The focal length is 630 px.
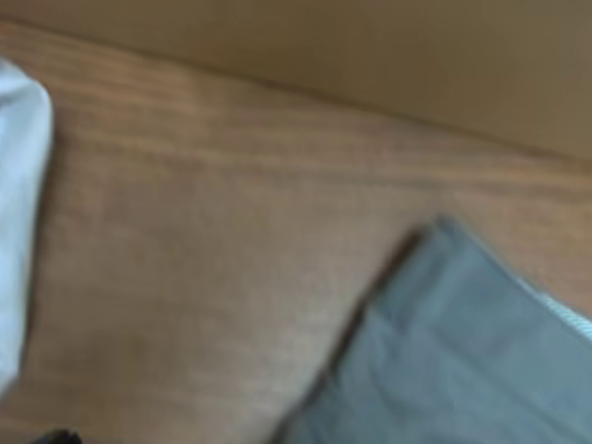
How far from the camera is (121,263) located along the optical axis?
0.272m

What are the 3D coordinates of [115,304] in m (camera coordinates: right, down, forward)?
(-0.071, 0.034, 0.267)

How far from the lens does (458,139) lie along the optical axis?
303 millimetres

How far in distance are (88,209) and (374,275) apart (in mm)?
123

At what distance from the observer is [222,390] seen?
0.259m

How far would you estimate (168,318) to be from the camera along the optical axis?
0.267 metres

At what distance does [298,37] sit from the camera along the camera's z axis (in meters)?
0.259

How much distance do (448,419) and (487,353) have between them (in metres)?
0.034

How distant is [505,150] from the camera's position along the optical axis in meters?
0.303

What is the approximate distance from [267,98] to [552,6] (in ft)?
0.455

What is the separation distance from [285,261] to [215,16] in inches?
4.06

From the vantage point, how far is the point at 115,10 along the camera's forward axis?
27.0cm

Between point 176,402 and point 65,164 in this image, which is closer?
point 176,402

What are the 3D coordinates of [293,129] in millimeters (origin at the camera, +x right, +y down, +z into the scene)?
(0, -42, 298)

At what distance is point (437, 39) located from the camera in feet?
0.776

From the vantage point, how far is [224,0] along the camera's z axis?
0.807ft

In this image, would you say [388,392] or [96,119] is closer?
[388,392]

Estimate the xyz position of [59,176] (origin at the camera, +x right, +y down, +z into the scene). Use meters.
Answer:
(-0.097, -0.019, 0.282)

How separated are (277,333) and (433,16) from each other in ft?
0.459

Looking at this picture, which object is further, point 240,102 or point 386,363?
point 240,102

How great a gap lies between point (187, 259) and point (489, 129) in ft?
0.490
